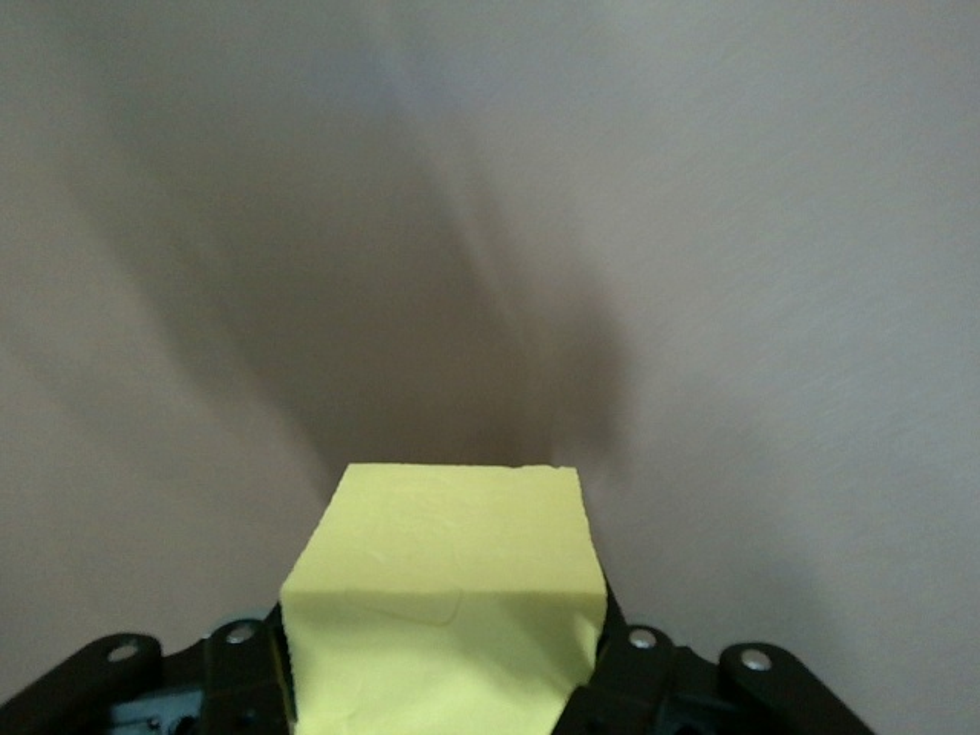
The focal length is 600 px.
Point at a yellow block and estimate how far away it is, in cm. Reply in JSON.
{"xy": [444, 597], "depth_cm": 10.6}
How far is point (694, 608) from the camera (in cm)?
19.0
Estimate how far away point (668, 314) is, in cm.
16.5
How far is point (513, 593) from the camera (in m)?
0.106
